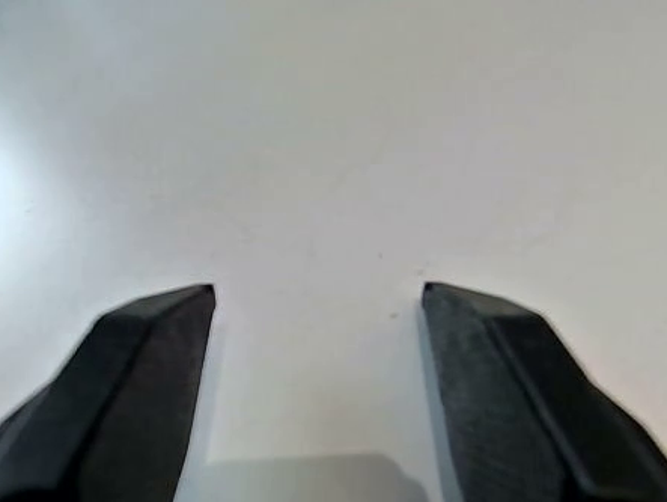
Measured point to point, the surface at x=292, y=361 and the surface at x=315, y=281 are 1 inch apart.
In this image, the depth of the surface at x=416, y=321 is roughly 4 inches.
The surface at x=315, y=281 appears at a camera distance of 5 inches.
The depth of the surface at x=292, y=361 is 4 inches.
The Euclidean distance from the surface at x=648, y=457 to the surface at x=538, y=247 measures 2 inches.
